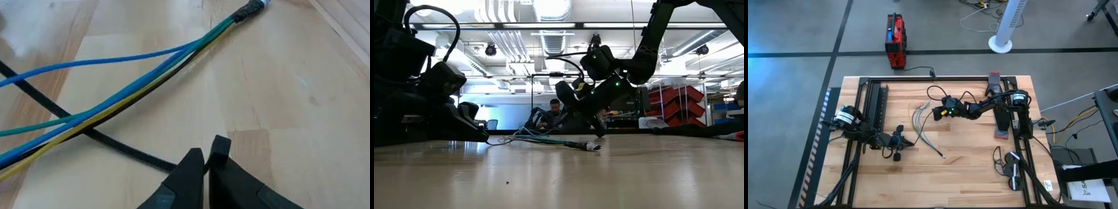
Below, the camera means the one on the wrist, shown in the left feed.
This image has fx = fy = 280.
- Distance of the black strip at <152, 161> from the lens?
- The depth is 13.1cm.
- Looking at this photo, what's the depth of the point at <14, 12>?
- Roughly 25.6cm.
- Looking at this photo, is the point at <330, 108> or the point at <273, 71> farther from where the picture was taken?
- The point at <273, 71>, I'd say.
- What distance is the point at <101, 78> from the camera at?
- I'd say 17.9cm.
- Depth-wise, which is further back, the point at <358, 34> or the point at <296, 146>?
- My answer is the point at <358, 34>.
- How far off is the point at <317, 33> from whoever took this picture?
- I'd say 20.5cm.
